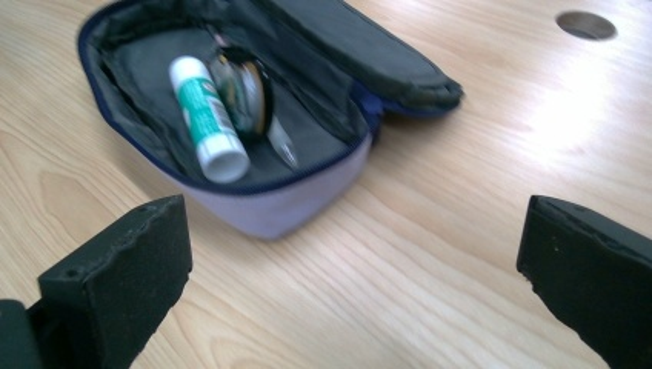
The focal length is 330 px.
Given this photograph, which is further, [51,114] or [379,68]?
[51,114]

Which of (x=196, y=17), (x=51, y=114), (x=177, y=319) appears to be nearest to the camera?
(x=177, y=319)

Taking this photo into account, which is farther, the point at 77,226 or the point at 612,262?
the point at 77,226

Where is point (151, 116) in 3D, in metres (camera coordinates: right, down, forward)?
(-0.111, -0.045, 0.214)

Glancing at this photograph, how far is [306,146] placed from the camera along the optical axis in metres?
0.210

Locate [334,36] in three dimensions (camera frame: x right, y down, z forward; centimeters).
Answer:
(0.7, -10.1, 22.5)

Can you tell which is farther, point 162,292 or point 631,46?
point 631,46

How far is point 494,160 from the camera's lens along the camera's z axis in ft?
0.698

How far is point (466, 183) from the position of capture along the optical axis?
20.3cm

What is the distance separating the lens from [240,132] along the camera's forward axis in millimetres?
208

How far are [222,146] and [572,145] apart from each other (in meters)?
0.224

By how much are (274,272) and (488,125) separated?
6.87 inches

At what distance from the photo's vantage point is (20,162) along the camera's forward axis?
8.42 inches

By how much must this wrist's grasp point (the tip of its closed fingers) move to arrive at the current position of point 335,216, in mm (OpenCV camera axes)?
(-3, 9, 77)

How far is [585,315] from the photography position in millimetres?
69

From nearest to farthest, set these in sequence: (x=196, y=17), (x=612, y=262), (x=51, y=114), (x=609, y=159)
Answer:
(x=612, y=262) → (x=609, y=159) → (x=51, y=114) → (x=196, y=17)

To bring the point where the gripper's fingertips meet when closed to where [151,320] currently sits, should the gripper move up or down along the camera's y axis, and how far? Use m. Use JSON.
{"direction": "down", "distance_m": 0.021}

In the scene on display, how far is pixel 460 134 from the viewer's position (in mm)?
226

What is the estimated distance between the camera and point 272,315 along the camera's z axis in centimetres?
16.0

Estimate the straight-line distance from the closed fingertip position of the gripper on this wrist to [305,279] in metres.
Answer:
0.072

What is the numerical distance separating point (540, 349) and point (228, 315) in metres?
0.145

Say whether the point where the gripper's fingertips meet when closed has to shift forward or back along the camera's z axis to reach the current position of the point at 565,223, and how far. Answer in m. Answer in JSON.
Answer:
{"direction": "back", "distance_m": 0.040}

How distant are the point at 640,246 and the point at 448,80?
183mm

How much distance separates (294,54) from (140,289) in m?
0.213

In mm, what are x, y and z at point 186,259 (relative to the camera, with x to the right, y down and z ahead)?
(-35, 19, 86)

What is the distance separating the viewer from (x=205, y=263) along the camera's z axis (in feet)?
0.573

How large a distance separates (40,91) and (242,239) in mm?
211
